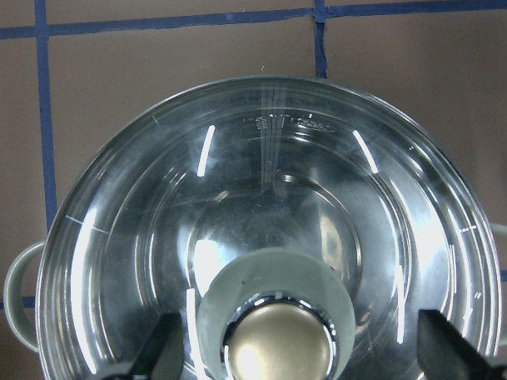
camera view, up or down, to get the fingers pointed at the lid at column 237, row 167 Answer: Up.
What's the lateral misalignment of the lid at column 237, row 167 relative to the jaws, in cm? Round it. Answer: Left by 3cm.
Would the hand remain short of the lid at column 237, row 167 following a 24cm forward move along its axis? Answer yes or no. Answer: No.
